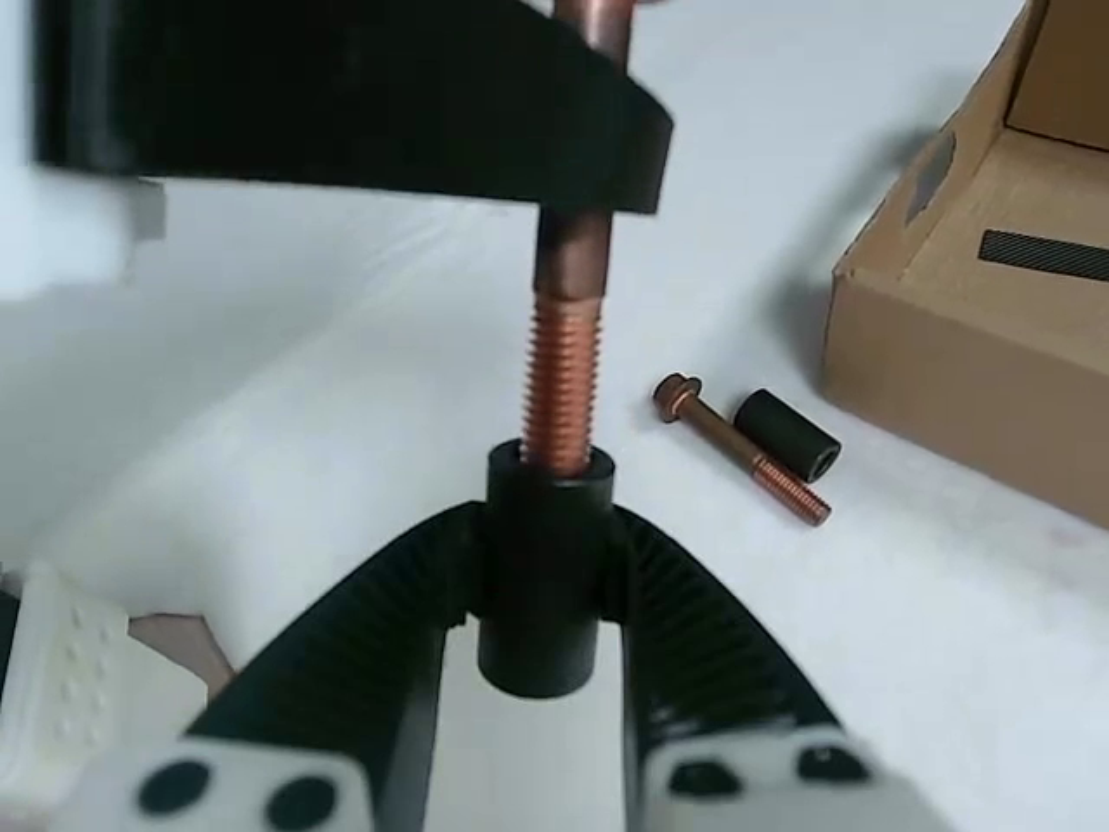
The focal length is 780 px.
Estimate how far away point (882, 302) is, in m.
0.250
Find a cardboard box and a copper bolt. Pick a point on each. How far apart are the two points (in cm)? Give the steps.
Cardboard box: pixel (967, 345), depth ≈ 24.2 cm
Copper bolt: pixel (680, 394), depth ≈ 29.0 cm
Gap across the image ≈ 8.3 cm
Depth gap = 29.0 - 24.2 = 4.8 cm
Total distance = sqrt(gap across the image^2 + depth gap^2) = sqrt(8.3^2 + 4.8^2) = 9.6 cm
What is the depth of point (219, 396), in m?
0.344
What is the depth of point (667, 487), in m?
0.284
